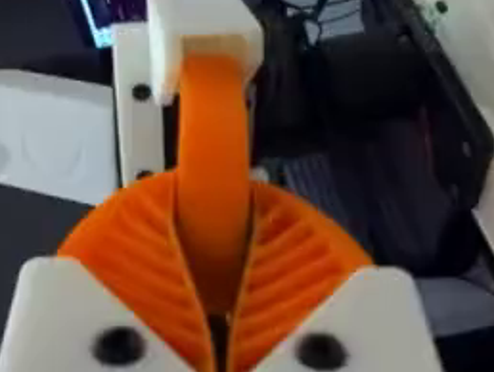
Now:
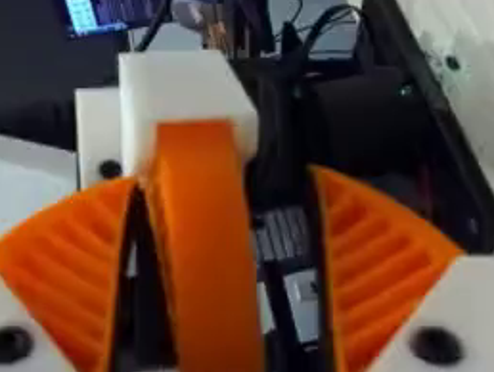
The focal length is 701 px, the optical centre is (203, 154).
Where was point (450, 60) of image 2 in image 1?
[439, 4]
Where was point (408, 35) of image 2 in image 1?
out of view
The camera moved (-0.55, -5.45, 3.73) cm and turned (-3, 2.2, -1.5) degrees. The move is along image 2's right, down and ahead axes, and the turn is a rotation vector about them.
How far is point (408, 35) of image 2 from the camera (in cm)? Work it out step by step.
In image 1: out of view, so can't triangulate
Depth by eye ≈ 43.5 cm
